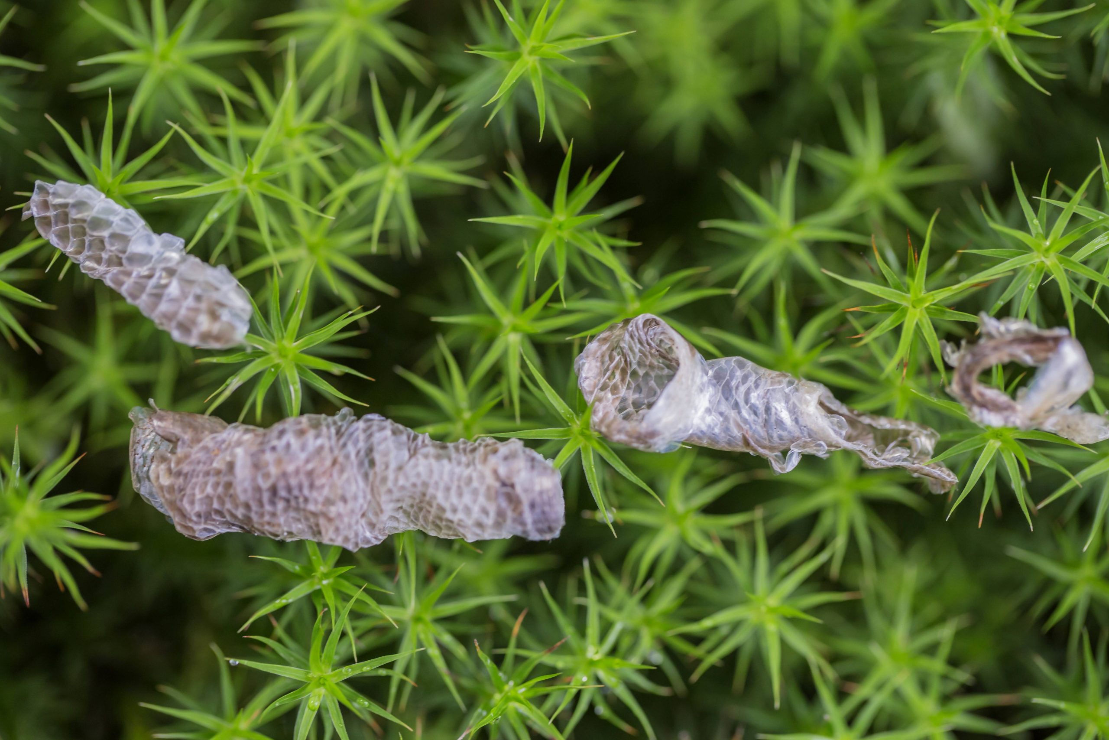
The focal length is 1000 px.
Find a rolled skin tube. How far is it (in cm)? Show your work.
Position in the image: (337, 480)
Endpoints: (131, 464), (560, 497)
Size in the image = sqrt((560 - 131)^2 + (497 - 464)^2) = 430 px
True size ≈ 3.5 cm
Distance from the camera = focal length * true size / size in the image = 1000 * 3.5 / 430 = 8.1 cm
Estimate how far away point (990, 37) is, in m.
0.093
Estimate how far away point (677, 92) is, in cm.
11.3
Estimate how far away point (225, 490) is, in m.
0.081
